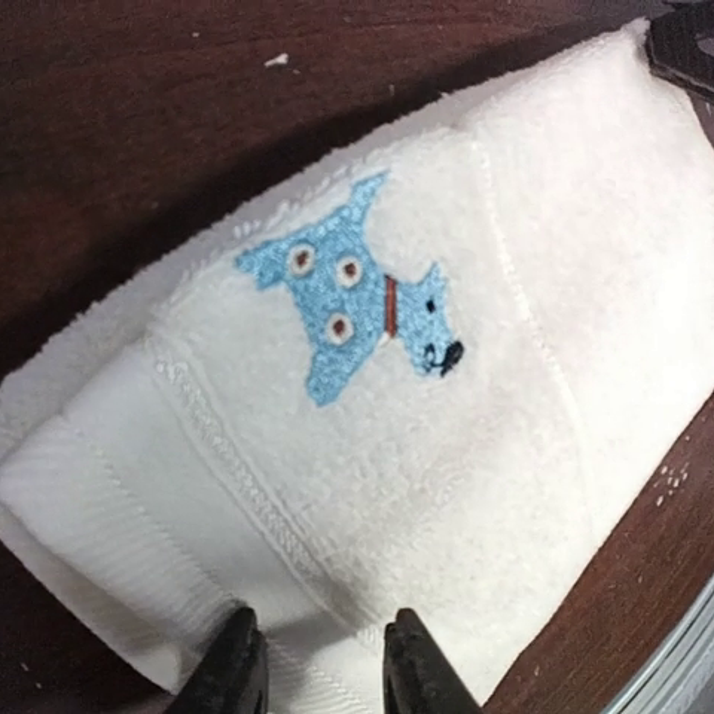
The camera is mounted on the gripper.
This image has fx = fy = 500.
Which way — left or right — should the gripper slide to avoid the towel at pixel (400, 387)?
left
is the stitched blue dog within 9 centimetres of the gripper fingertips, measured straight-line? Write 1 for yes and 0 for no.
1
Would 1 centimetre of travel straight ahead put the fingertips short of the towel at pixel (400, 387)? Write 1 for yes and 0 for no.
1
